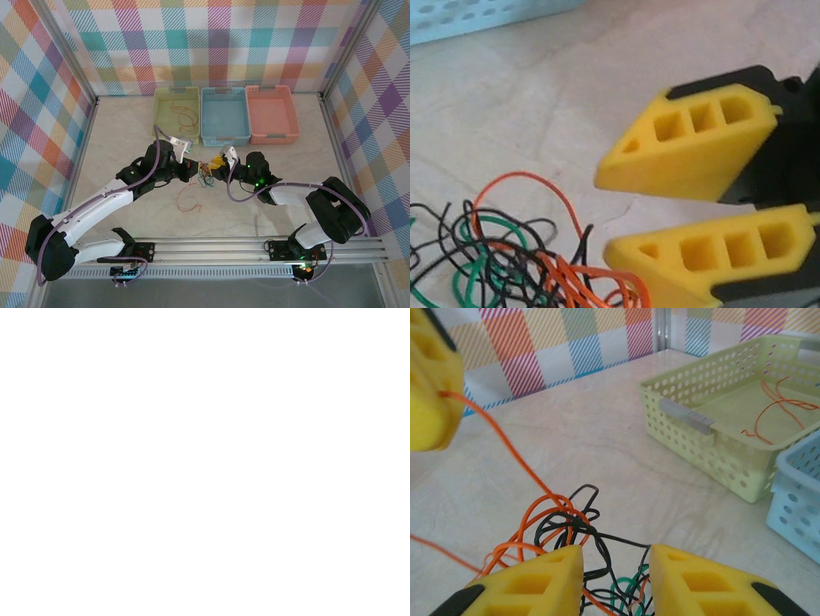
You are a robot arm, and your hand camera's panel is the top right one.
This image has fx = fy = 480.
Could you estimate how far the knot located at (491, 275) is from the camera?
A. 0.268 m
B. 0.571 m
A

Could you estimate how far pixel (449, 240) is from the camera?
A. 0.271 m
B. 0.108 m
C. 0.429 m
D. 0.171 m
A

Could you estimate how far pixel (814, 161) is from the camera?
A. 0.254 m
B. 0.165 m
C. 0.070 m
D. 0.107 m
B

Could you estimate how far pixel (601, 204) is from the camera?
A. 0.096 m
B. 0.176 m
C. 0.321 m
C

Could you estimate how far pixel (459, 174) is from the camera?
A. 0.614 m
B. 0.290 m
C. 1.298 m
B

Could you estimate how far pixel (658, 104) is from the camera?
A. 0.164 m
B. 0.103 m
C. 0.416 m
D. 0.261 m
A

